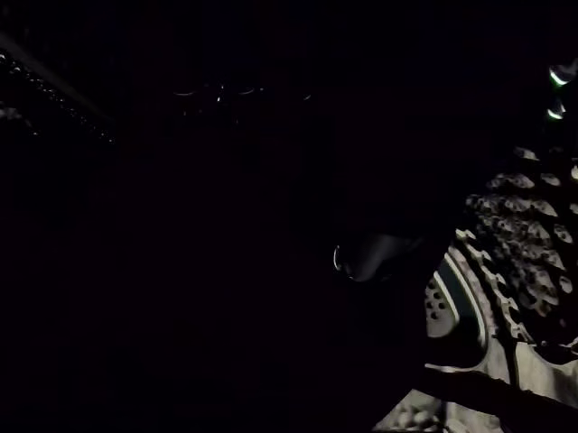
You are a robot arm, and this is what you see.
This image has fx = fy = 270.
Can you tell how far the spot at pixel (480, 291) is from the camera?
A. 225 millimeters
B. 128 millimeters
C. 73 millimeters
D. 397 millimeters
D
What's the 3D distance the spot at pixel (473, 247) to the spot at pixel (480, 291)?
A. 65 millimeters
B. 98 millimeters
A
Checking: how far is the spot at pixel (468, 257) from my camera right now?
A. 1101 millimeters
B. 672 millimeters
C. 250 millimeters
D. 410 millimeters
D
what is distance of the spot at pixel (473, 247) to the camera
A. 401 millimeters
B. 614 millimeters
C. 940 millimeters
D. 1439 millimeters
A
From this vantage point, how far off is the spot at pixel (488, 257)?
A. 196 millimeters
B. 99 millimeters
C. 388 millimeters
D. 50 millimeters
C
Measure the straight-line distance from the spot at pixel (468, 257) to the spot at pixel (488, 257).
A. 13 millimeters
B. 54 millimeters
C. 110 millimeters
D. 27 millimeters
D
